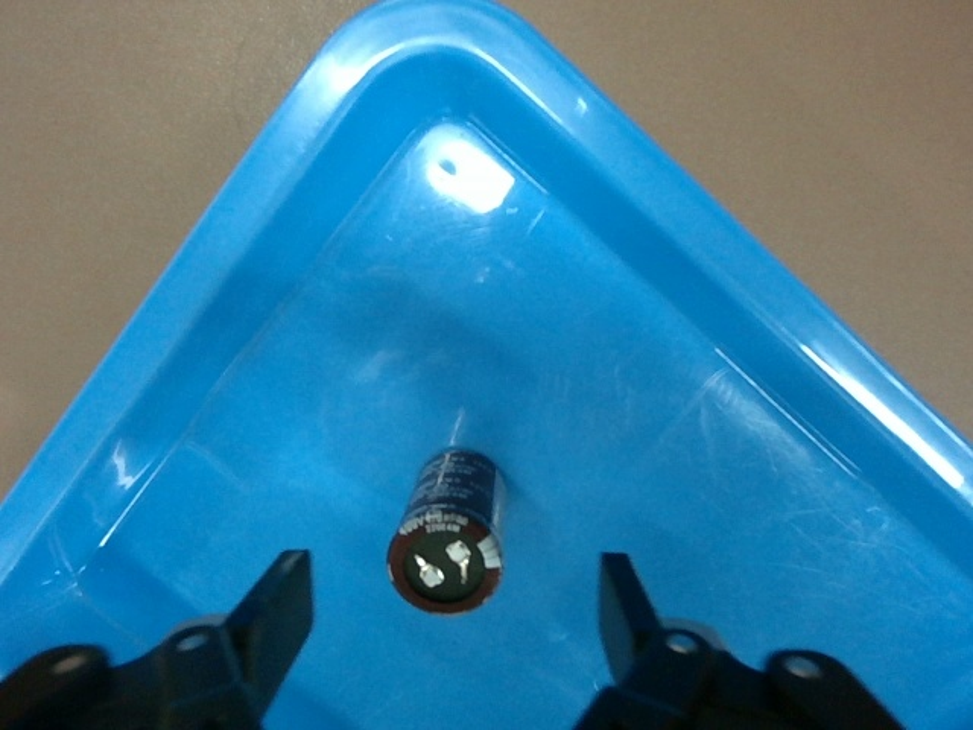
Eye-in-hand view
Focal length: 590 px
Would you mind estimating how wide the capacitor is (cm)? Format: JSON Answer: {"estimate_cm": 2.6}
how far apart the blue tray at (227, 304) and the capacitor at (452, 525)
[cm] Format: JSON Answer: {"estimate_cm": 9.1}
